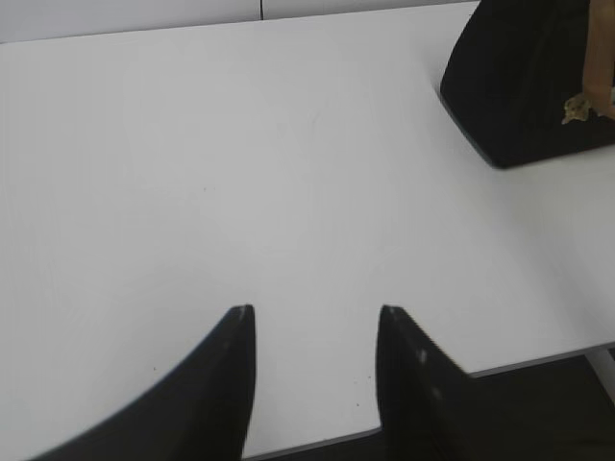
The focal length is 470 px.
**Question:** Say the depth of pixel [528, 327]. In centimeters, please.
**Answer:** 37.4 centimeters.

**Question:** Say the depth of the bag near [518, 86]. In centimeters, please.
**Answer:** 43.0 centimeters.

**Question:** Say the depth of pixel [198, 220]. In centimeters, please.
**Answer:** 42.8 centimeters.

**Question:** Say the depth of pixel [469, 73]. In centimeters, please.
**Answer:** 48.5 centimeters.

**Question:** Say the depth of pixel [462, 89]. In centimeters, please.
**Answer:** 50.1 centimeters.

**Question:** Say the depth of pixel [33, 75]. In centimeters, please.
**Answer:** 55.7 centimeters.

